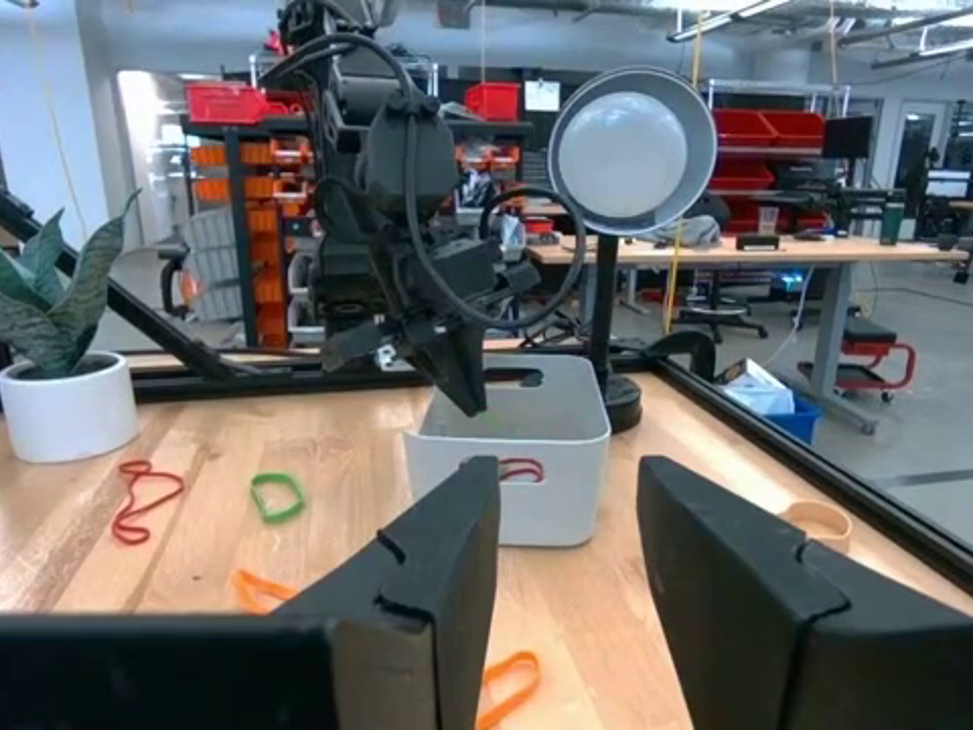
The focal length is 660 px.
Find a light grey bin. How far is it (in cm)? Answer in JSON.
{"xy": [542, 424], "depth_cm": 60.3}
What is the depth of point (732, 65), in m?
5.088
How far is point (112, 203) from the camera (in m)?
4.730
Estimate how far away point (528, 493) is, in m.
0.421
